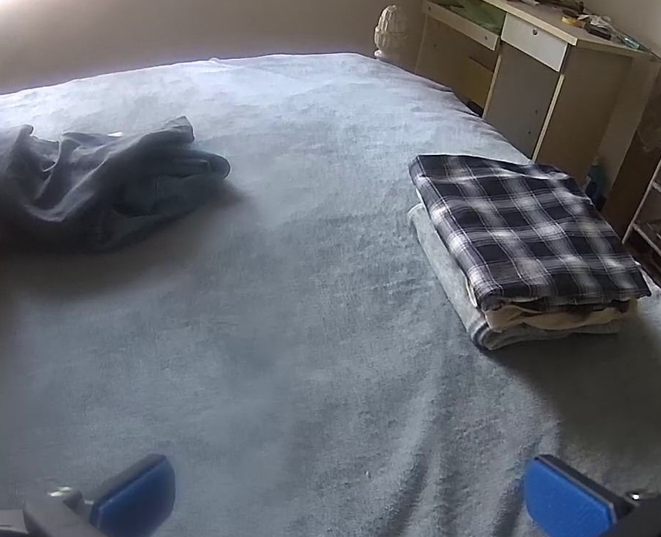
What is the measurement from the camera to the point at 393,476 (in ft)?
0.91

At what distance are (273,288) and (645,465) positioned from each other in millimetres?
281

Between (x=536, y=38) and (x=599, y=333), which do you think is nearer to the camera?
(x=599, y=333)

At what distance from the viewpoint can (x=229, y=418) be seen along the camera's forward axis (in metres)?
0.30

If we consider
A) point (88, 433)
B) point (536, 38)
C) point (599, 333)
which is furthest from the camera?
point (536, 38)

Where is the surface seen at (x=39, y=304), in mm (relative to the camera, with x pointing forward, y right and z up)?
(367, -218, -21)

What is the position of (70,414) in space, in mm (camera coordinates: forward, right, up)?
(296, -159, -84)

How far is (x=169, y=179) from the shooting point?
458 mm

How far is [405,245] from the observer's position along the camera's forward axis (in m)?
0.44

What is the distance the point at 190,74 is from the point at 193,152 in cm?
31.7

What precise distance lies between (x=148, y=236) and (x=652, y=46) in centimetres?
105.1

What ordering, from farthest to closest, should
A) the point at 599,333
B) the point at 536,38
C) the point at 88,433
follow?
the point at 536,38 > the point at 599,333 > the point at 88,433

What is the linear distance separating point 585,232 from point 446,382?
0.15 m

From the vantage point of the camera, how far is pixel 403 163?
0.55m

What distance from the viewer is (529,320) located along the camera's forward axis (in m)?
0.34

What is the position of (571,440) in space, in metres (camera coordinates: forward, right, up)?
(0.297, 0.147, -0.102)

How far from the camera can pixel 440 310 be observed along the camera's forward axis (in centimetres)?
37.9

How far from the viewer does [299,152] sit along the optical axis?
21.77 inches

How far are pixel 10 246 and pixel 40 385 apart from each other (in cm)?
16.8

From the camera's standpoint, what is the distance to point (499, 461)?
28.5cm

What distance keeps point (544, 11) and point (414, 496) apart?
1026mm

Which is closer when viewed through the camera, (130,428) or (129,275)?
(130,428)
